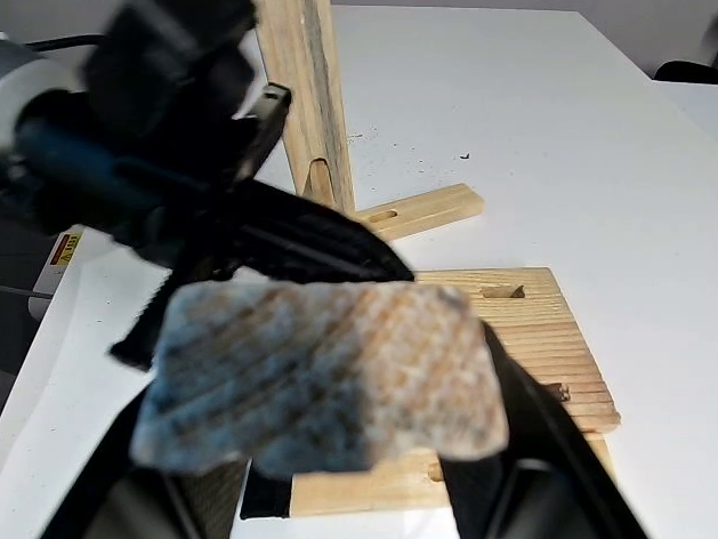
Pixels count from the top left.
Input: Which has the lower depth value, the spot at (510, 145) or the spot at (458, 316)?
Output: The spot at (458, 316).
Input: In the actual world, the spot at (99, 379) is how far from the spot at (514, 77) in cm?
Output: 63.1 centimeters.
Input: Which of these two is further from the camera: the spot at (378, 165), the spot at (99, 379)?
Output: The spot at (378, 165).
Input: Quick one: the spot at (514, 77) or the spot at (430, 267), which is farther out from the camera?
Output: The spot at (514, 77).
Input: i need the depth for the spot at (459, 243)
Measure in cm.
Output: 34.4 centimeters.
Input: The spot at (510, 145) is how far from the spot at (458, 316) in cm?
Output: 44.4 centimeters.
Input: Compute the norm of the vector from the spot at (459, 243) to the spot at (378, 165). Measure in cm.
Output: 14.0 centimeters.
